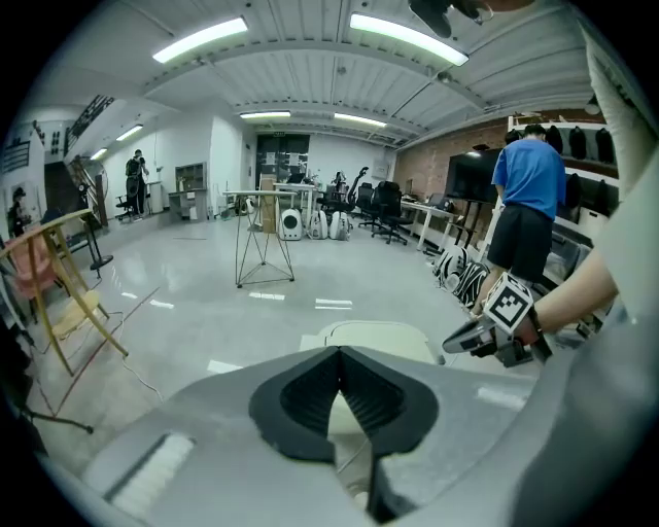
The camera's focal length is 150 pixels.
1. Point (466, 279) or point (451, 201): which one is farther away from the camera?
point (451, 201)
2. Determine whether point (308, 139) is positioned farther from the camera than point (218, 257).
yes
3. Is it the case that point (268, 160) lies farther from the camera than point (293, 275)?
yes
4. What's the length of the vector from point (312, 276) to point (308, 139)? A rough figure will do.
4.6 m
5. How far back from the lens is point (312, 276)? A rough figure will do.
1.3 m
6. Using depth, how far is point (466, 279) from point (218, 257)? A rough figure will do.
2.4 m
